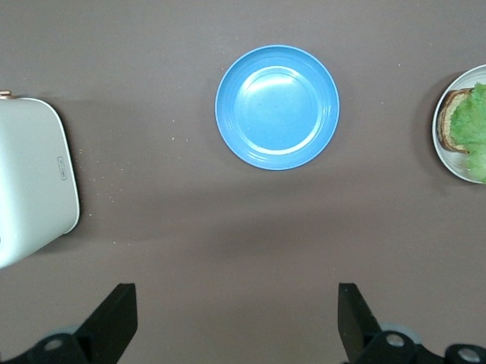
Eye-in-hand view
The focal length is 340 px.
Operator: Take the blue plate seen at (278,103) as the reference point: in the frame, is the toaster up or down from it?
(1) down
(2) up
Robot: 1
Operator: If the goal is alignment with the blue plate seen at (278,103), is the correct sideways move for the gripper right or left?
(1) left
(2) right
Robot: 2
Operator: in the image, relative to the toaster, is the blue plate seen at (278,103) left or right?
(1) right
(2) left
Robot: 1
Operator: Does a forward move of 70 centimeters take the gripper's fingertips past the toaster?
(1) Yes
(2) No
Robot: 1
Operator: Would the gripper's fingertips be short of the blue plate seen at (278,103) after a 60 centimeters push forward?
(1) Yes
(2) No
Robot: 2
